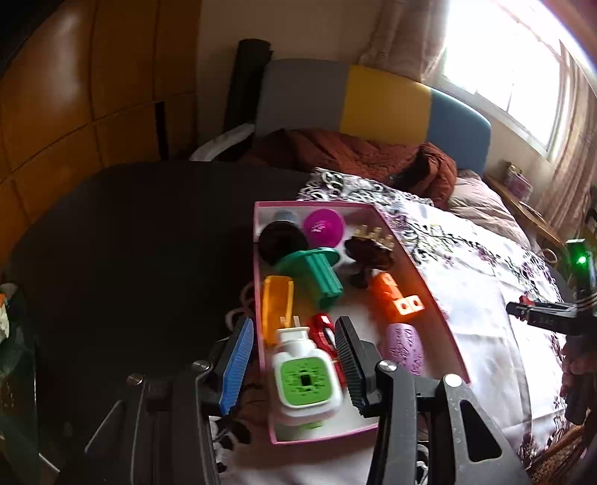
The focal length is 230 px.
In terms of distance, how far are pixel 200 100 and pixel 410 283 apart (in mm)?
1489

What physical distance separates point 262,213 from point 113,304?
0.242 meters

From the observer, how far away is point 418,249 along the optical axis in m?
0.334

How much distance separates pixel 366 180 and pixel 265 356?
1.390 ft

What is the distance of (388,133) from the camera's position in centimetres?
80.4

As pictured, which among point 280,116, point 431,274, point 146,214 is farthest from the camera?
point 280,116

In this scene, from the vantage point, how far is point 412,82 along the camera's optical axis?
2.234ft

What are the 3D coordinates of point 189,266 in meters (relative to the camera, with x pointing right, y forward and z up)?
(-0.130, 0.267, -0.008)

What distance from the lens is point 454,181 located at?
25.33 inches

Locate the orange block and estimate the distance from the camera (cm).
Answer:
[396, 299], 22.7 cm

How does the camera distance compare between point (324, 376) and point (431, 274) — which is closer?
point (324, 376)

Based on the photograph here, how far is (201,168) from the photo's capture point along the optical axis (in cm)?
48.9

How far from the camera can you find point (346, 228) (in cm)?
34.6

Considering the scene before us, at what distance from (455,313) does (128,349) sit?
0.394 meters

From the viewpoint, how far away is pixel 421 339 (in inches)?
8.49

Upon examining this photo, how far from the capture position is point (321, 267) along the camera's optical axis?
0.230 metres

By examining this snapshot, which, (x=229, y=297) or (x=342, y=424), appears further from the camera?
(x=229, y=297)

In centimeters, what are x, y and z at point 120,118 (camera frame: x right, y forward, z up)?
(-71.4, 60.2, 58.7)
